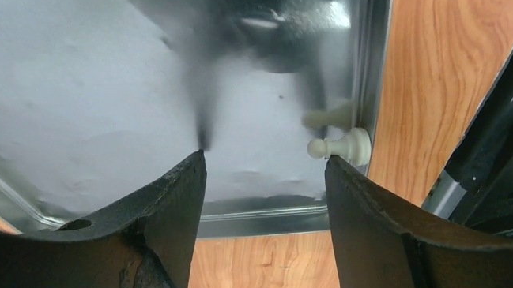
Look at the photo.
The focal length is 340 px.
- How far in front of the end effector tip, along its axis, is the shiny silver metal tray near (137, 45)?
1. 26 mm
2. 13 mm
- 2
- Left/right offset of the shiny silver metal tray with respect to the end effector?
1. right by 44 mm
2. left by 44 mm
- 2
